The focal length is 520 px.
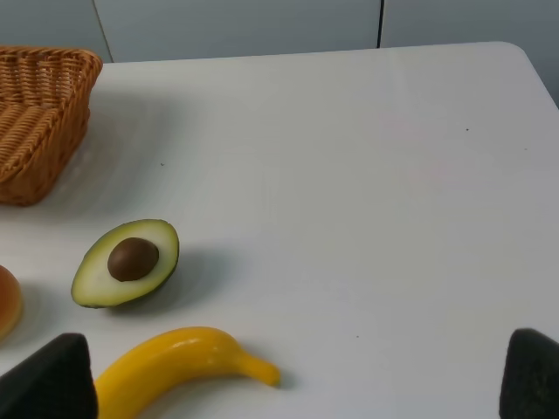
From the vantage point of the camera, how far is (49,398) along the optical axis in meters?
0.100

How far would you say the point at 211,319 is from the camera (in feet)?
1.357

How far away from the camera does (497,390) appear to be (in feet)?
1.200

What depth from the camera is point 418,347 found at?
1.276ft

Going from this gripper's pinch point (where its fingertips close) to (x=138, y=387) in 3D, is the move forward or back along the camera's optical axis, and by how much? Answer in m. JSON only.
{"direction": "forward", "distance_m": 0.230}

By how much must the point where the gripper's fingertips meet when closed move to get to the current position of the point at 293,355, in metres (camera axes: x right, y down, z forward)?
(0.007, 0.075, 0.270)

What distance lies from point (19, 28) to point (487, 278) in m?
0.693

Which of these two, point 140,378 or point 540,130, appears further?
point 540,130

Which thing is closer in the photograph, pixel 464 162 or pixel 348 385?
pixel 348 385

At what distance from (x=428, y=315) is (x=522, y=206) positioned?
14.5 centimetres

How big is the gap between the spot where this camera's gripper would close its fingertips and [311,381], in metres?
0.273

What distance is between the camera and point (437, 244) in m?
0.447

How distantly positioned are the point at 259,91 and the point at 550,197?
316 millimetres

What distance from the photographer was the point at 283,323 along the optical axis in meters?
0.408

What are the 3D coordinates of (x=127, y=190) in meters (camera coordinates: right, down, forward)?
(-0.144, -0.022, 0.509)

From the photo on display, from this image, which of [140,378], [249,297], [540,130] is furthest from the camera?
[540,130]

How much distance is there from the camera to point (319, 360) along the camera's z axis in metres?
0.387

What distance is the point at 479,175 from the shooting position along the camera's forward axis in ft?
1.622

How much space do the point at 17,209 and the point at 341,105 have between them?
34.2 cm

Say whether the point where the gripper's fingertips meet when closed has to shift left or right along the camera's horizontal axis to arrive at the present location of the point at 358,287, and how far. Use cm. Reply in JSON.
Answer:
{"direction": "right", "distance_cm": 6.1}

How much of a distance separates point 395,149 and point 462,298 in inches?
6.79

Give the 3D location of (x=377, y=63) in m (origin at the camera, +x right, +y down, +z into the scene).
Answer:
(0.117, -0.175, 0.617)

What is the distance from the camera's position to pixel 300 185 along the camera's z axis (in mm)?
500

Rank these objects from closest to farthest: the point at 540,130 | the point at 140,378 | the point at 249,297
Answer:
the point at 140,378 < the point at 249,297 < the point at 540,130

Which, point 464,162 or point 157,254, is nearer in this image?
point 157,254

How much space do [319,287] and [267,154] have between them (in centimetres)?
16.4

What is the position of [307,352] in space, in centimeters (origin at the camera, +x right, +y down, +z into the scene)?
(2.3, 10.3, 39.2)
